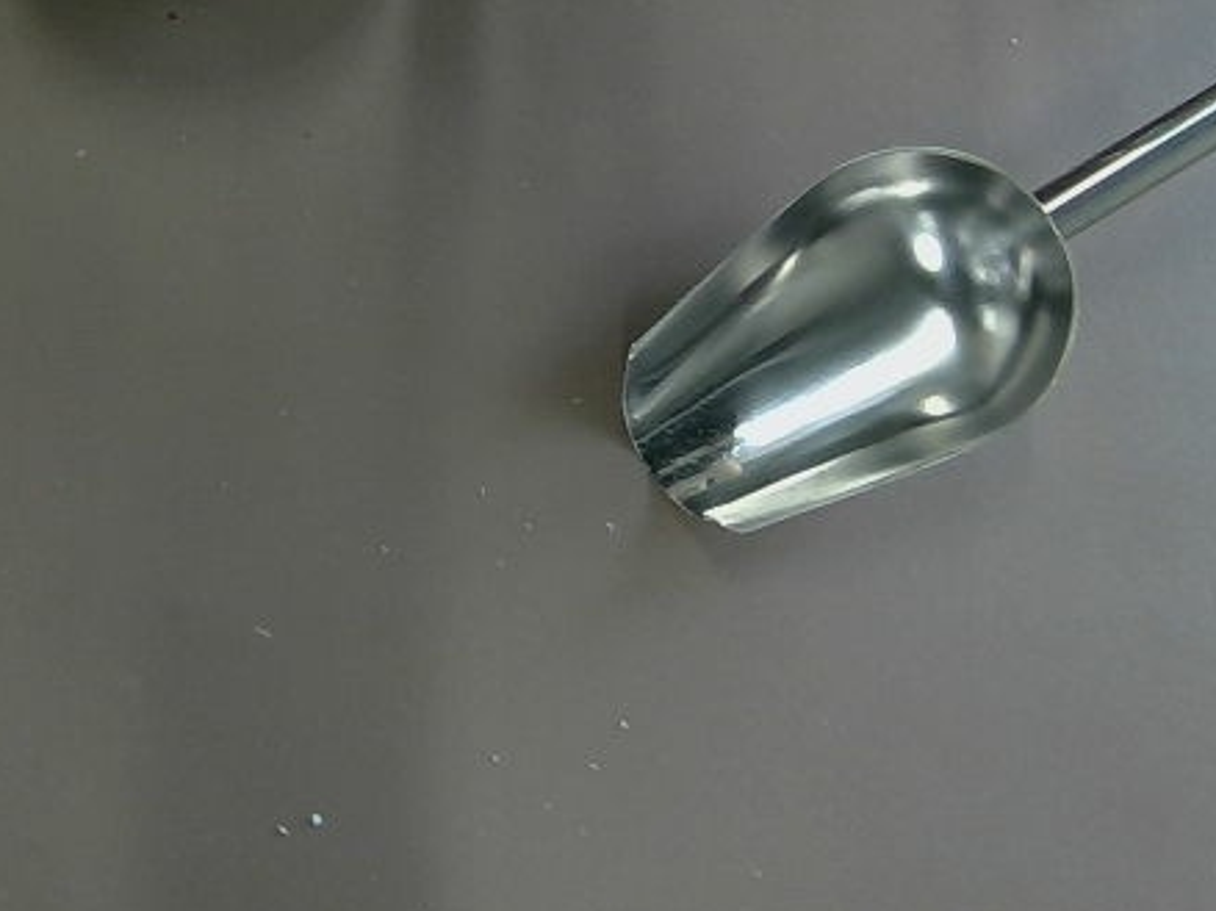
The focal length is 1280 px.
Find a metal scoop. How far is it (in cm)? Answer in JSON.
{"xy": [890, 319], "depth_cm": 41.3}
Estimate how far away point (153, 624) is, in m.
0.42
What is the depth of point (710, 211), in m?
0.45
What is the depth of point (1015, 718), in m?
0.42
